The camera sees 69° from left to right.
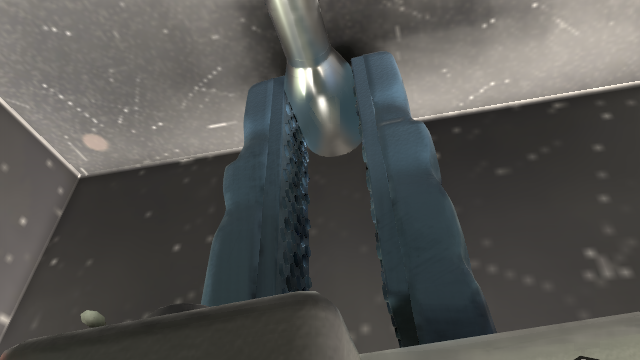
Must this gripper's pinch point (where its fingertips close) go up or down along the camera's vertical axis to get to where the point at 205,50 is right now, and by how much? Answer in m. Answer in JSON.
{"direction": "up", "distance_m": 0.019}

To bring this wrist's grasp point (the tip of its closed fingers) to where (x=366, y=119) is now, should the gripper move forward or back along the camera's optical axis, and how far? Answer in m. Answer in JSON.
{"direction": "back", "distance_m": 0.031}

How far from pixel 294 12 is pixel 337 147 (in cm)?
4.1

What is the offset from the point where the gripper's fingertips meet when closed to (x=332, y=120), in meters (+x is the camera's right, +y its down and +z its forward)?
(0.009, 0.006, -0.016)

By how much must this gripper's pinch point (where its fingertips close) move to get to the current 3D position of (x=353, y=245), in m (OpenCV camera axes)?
(0.016, 0.041, 0.004)

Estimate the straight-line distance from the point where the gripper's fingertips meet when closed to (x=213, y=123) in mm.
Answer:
48

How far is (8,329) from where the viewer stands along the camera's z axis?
156 millimetres

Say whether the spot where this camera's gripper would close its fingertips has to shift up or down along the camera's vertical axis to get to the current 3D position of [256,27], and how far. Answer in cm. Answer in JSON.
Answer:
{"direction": "up", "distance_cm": 2.4}

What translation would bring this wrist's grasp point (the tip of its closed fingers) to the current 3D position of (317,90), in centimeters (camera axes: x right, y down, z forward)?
(0.5, 0.0, -2.3)

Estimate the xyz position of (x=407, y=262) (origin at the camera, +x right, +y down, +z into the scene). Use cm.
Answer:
(1.4, 1.3, 7.4)

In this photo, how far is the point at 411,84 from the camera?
0.15 metres

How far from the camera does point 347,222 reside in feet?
0.48

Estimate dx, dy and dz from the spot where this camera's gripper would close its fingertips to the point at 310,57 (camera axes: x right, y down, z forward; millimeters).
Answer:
(4, -7, -28)

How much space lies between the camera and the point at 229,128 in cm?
17.2

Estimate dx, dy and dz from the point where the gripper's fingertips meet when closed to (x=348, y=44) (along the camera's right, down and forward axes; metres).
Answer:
(0.015, -0.019, 0.006)

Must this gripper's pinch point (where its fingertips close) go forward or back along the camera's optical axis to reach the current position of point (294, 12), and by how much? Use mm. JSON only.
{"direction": "back", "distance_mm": 37}

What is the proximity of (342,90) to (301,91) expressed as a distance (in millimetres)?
10

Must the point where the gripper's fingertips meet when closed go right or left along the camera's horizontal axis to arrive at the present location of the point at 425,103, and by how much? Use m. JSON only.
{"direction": "right", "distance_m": 0.042}

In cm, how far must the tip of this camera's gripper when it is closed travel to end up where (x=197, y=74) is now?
4.1

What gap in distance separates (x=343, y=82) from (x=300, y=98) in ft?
0.04
